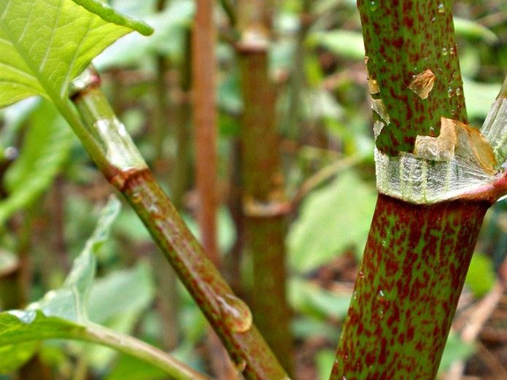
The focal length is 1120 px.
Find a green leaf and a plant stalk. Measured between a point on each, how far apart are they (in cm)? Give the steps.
Green leaf: at (81, 273), depth ≈ 29.2 cm
Plant stalk: at (265, 204), depth ≈ 54.5 cm
Offset across the image ≈ 5.3 cm
Depth offset = 54.5 - 29.2 = 25.3 cm
Total distance = √(offset across the image² + depth offset²) = √(5.3² + 25.3²) = 25.8 cm
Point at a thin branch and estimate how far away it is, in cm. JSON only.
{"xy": [171, 233], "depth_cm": 26.0}
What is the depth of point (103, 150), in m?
0.26
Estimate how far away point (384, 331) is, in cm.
24.4
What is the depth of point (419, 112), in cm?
23.2
